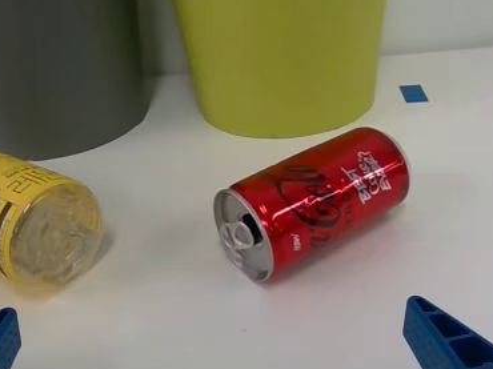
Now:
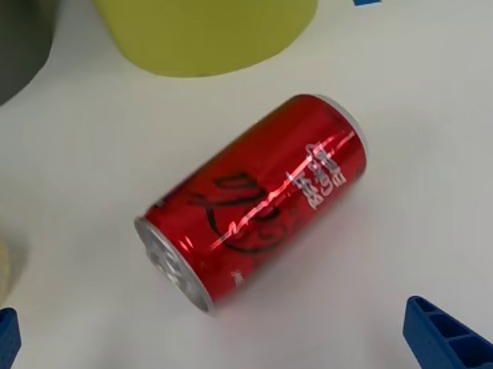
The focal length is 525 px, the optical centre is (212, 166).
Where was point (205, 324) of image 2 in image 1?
[263, 296]
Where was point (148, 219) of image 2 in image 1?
[232, 188]
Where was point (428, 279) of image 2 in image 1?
[463, 280]
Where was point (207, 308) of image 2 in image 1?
[266, 273]
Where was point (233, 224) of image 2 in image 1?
[299, 199]
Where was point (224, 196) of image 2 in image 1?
[293, 179]
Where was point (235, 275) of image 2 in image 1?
[295, 243]
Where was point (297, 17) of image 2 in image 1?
[357, 102]
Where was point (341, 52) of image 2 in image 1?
[393, 130]
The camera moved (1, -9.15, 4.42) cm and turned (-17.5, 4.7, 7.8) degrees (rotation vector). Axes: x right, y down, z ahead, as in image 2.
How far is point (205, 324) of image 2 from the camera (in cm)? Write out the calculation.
In image 1: (263, 296)
Lens distortion: small
Without the rotation = (263, 296) rotated by (17.5, -4.7, -7.8) degrees = (225, 128)
Parallax in y = 128 − 324 = -196 px
Pixels from centre = 128 − 166 = -38 px
Depth = (focal length × move down − pixels from centre × move ahead) / parallax = (525 × (-9.15) − (-38) × 4.42) / (-196) = (-4803.75 − (-167.96)) / (-196) = -4635.79 / (-196) = 23.7 cm
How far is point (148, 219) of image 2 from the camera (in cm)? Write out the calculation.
In image 1: (232, 188)
Lens distortion: small
Without the rotation = (232, 188) rotated by (17.5, -4.7, -7.8) degrees = (180, 25)
Parallax in y = 25 − 219 = -194 px
Pixels from centre = 25 − 166 = -141 px
Depth = (focal length × move down − pixels from centre × move ahead) / parallax = (525 × (-9.15) − (-141) × 4.42) / (-194) = (-4803.75 − (-623.22)) / (-194) = -4180.53 / (-194) = 21.5 cm
